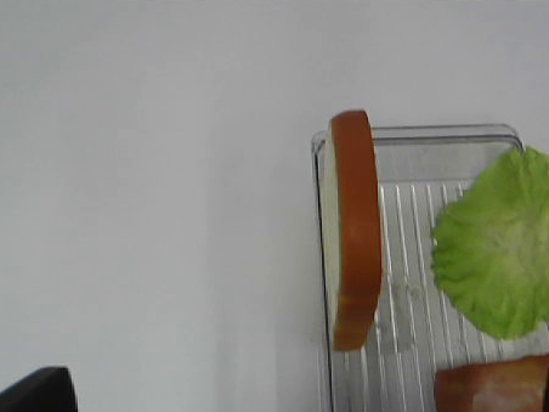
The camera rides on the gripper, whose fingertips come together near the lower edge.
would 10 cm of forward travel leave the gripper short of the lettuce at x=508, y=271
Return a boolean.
True
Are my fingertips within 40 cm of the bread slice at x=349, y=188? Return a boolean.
True
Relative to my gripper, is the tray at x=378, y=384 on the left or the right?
Right, no doubt.
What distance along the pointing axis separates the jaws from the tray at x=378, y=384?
Something like 217 mm.
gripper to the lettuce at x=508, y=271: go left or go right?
It's right for the lettuce at x=508, y=271.
